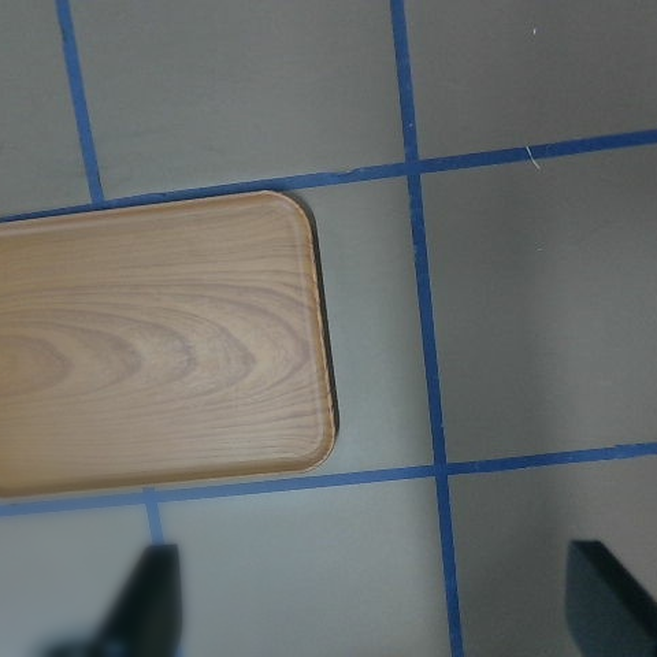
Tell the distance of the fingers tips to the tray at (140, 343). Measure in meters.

0.382 meters

